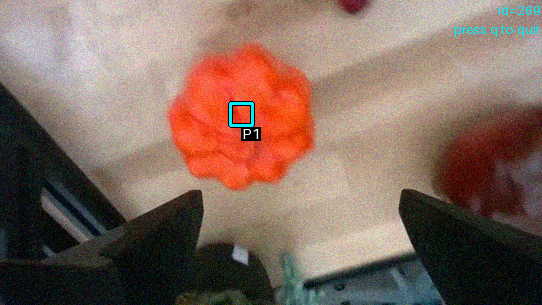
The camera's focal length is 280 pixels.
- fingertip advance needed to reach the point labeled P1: 2.7 centimetres
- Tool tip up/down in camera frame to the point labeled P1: Up
